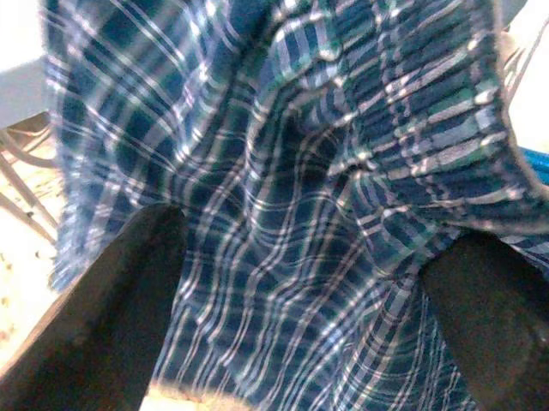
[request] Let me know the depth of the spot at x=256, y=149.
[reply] 87 millimetres
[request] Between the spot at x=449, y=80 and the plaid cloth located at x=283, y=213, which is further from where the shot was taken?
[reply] the plaid cloth located at x=283, y=213
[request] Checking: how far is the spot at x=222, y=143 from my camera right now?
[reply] 90 millimetres
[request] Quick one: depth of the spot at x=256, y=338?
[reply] 123 millimetres
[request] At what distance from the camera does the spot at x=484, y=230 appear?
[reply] 76 millimetres
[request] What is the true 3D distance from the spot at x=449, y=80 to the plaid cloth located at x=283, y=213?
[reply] 53 millimetres
